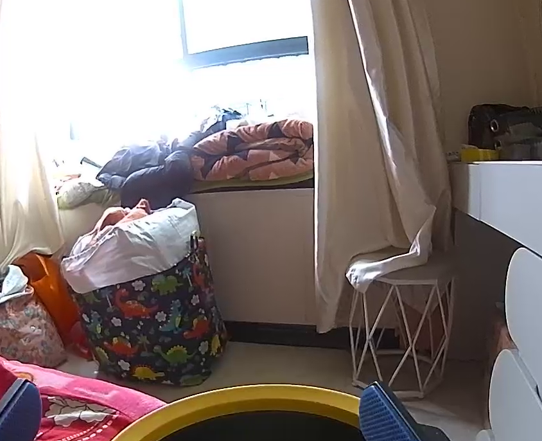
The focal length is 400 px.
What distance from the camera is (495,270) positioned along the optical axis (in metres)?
1.248

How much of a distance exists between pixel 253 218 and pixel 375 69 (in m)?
0.731

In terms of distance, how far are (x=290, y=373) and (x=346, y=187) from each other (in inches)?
26.96

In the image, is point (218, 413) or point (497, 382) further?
point (497, 382)

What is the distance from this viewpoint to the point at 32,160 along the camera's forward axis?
1.652m

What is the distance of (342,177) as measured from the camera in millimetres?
1282

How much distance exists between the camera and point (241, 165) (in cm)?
152.7

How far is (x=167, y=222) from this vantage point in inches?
50.82

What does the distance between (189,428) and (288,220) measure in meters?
1.191

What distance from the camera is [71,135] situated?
6.983ft

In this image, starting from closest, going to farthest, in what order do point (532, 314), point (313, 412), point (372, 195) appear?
point (313, 412), point (532, 314), point (372, 195)

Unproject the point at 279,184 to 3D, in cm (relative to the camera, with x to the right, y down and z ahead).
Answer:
(3.2, -13.6, 150.7)

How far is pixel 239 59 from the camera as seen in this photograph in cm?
217.2

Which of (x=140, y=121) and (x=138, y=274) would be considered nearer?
(x=138, y=274)

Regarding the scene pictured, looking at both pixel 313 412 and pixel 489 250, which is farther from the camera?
pixel 489 250

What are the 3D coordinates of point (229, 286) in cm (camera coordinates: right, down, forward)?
(-16.8, 26.8, 158.6)

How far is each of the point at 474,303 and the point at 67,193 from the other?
1.847m

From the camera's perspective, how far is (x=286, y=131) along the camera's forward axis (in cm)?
148.8

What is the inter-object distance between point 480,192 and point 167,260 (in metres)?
0.940

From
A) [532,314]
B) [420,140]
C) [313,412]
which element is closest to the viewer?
[313,412]

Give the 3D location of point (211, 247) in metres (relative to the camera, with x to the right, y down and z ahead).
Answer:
(-0.239, 0.110, 1.577)

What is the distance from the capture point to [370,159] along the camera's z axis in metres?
1.254

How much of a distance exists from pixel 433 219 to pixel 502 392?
0.611 metres
